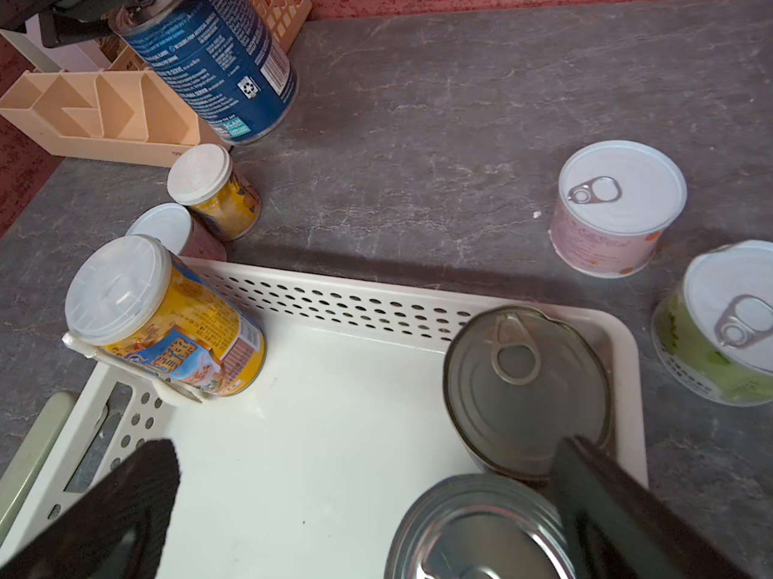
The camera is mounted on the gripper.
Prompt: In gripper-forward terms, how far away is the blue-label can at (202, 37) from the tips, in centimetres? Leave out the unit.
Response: 22.2

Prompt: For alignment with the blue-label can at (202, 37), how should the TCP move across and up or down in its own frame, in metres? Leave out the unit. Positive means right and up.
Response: (-0.102, 0.076)

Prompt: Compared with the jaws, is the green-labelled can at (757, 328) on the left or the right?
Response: right

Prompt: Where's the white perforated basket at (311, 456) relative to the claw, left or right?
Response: left

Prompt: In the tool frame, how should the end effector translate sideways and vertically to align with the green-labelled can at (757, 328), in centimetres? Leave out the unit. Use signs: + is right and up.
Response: (21.4, -5.3)

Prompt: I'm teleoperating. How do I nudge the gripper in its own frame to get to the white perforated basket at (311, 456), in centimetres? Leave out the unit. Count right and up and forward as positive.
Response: (-3.6, -18.5, 13.7)

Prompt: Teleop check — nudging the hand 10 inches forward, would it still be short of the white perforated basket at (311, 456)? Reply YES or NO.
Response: NO

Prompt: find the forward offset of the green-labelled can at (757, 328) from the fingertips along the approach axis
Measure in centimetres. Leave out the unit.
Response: 11.3

